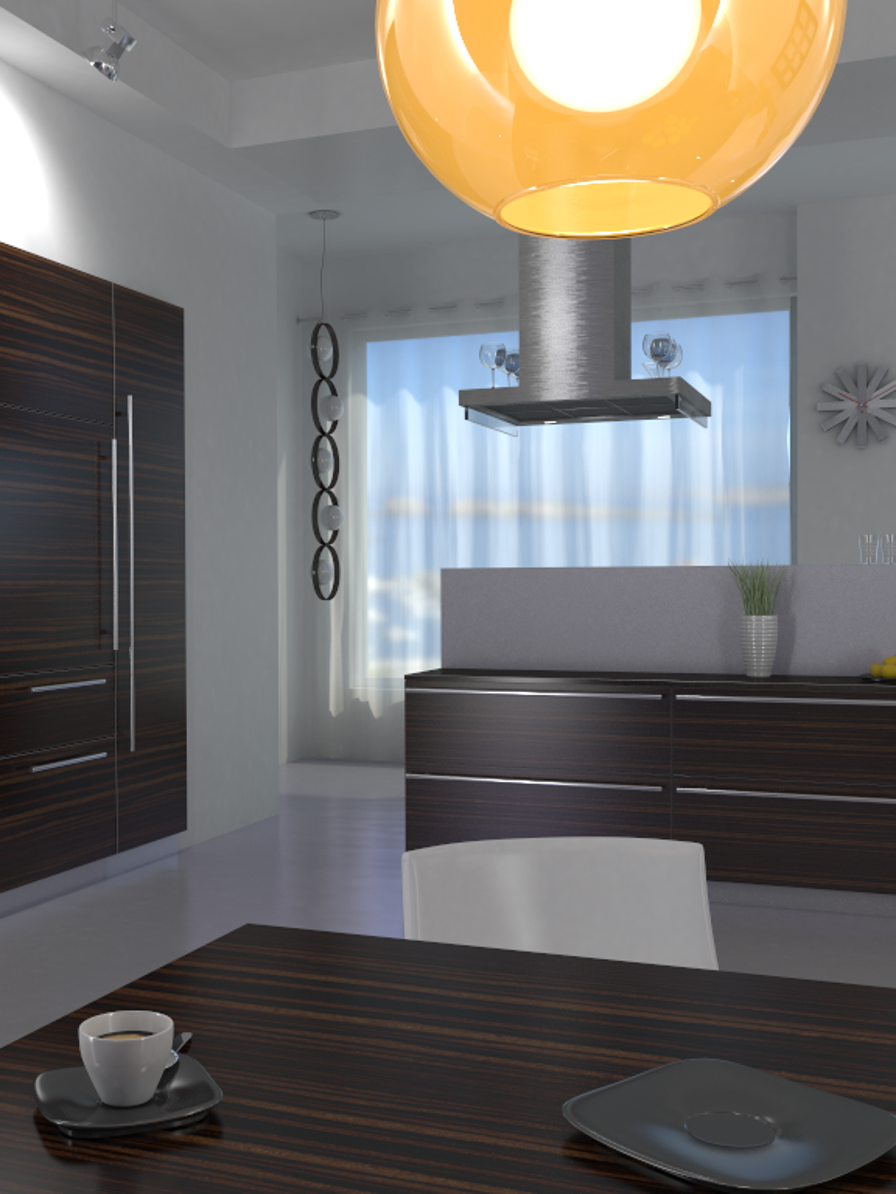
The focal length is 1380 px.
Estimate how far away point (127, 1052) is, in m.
1.17
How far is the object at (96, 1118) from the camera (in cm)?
119.9
